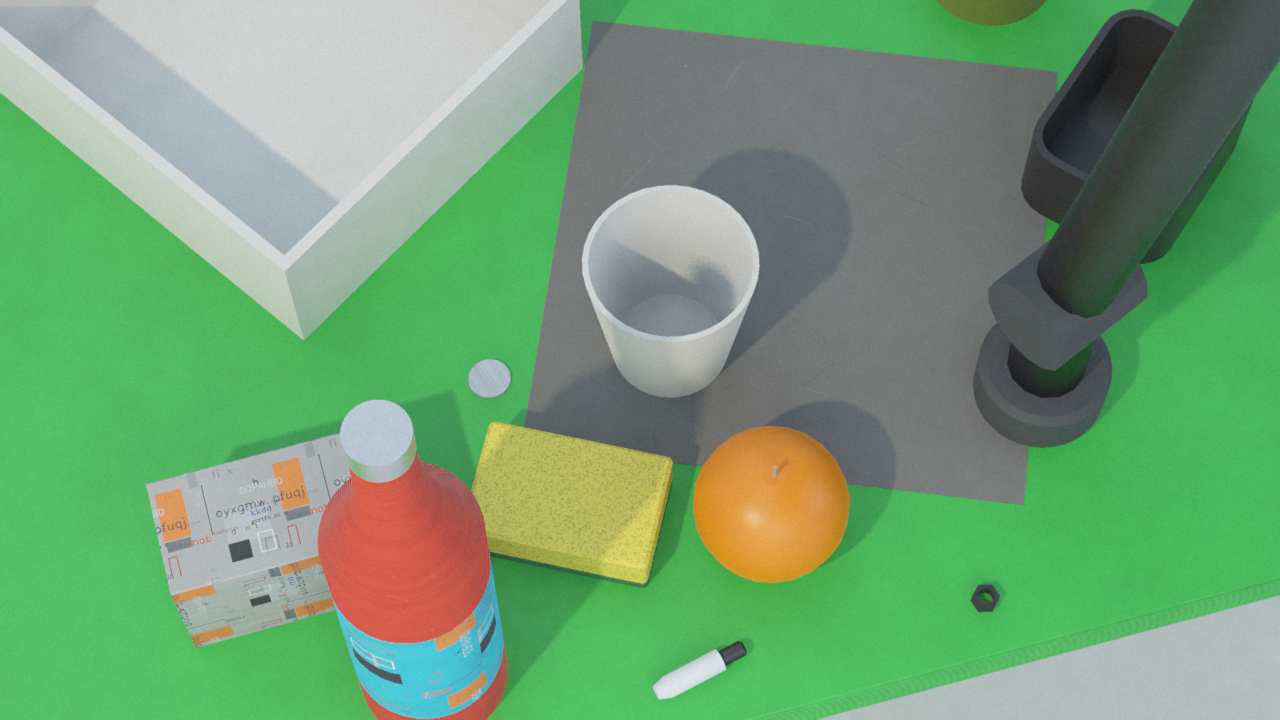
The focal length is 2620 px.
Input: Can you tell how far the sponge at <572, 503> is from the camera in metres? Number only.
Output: 1.35
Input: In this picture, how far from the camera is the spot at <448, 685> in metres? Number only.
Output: 1.26
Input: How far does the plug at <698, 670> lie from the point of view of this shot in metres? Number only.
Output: 1.33
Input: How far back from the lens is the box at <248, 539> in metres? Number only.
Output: 1.30
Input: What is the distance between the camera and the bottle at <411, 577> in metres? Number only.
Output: 1.15
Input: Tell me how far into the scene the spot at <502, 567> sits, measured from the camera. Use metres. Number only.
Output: 1.37
